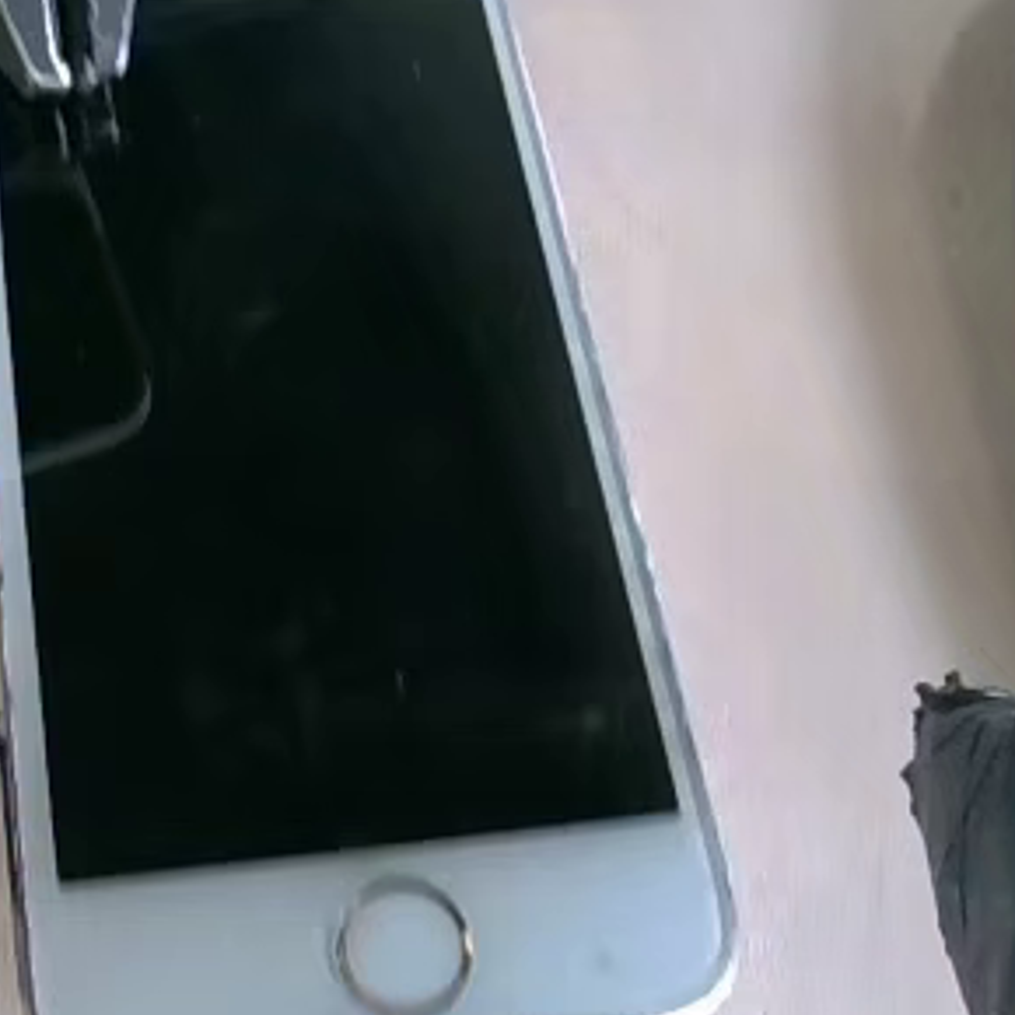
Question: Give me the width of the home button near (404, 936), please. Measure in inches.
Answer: Roughly 0.4 inches.

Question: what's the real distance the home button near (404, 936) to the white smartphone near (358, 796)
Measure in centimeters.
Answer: Around 1.1 centimeters.

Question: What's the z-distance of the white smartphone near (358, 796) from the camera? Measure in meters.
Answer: About 0.110 meters.

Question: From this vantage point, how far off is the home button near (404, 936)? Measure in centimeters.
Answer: The home button near (404, 936) sits about 10.8 centimeters away.

